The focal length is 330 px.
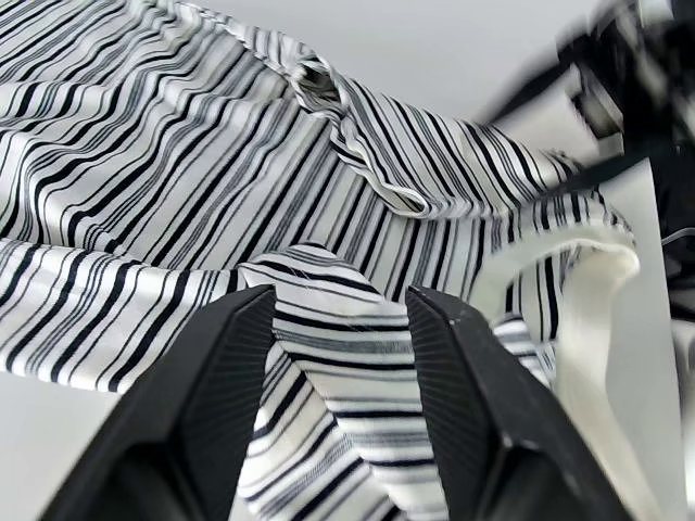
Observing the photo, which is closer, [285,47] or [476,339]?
[476,339]

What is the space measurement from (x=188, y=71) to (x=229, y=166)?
0.087m

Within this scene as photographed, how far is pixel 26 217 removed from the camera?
15.3 cm

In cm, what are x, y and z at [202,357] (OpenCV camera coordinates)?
(-2.8, 1.5, 6.2)

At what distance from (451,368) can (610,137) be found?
0.599 feet

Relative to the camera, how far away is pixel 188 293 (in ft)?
0.472

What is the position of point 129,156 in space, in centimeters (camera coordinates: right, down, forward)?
(-12.1, -6.8, 18.1)

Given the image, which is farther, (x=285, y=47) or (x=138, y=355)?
(x=285, y=47)

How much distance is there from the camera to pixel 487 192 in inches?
8.31

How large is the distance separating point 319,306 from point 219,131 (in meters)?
0.134

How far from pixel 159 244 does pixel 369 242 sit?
0.109m

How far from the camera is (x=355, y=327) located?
0.150 metres

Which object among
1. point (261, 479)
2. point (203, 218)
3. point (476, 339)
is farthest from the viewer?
point (203, 218)

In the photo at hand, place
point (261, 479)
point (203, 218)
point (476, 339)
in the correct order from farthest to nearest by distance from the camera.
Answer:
point (203, 218) → point (261, 479) → point (476, 339)

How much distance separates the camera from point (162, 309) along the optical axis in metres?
0.141

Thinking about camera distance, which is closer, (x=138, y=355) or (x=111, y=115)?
(x=138, y=355)

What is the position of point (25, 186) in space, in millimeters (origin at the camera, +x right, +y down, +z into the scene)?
(-156, -45, 156)

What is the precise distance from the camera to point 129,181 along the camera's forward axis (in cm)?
17.4

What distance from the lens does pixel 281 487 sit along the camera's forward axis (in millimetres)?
125

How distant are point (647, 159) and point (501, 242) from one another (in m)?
0.077

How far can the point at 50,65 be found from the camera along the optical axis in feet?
0.639

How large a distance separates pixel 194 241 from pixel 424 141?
0.505 feet

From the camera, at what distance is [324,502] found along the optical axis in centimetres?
12.6
